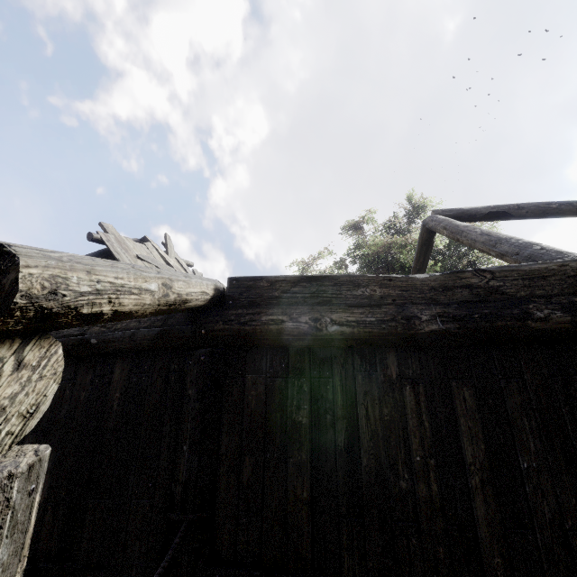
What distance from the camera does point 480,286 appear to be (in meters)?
3.15

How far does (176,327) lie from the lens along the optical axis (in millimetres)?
3309

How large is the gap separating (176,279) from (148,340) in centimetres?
125

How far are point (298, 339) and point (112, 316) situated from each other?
6.14 ft

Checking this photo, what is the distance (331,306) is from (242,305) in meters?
1.03

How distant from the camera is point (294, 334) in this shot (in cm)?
317

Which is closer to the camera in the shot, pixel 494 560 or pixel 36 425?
pixel 494 560

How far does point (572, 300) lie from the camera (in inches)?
117

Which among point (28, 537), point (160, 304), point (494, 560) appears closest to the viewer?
point (28, 537)

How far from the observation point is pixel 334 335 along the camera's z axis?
3.13m

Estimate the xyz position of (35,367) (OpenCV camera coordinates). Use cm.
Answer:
(-126, 39, 143)

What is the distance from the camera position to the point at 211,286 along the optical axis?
329 centimetres

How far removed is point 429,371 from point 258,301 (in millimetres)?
1999

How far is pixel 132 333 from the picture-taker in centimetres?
337

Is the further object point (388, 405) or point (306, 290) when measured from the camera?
point (306, 290)

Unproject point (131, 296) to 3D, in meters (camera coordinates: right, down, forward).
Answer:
(-1.01, 0.05, 1.85)

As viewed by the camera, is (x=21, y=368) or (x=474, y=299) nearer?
(x=21, y=368)

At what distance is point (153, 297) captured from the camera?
2.12 metres

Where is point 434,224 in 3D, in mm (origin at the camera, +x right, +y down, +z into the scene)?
(3917, -1734, 7762)

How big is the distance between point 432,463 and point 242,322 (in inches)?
92.0

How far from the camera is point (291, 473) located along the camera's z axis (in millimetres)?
2826

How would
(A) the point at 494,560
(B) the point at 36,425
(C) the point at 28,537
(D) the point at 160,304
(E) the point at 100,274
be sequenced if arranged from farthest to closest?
(B) the point at 36,425 → (A) the point at 494,560 → (D) the point at 160,304 → (E) the point at 100,274 → (C) the point at 28,537

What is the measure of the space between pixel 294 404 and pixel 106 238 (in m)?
6.93
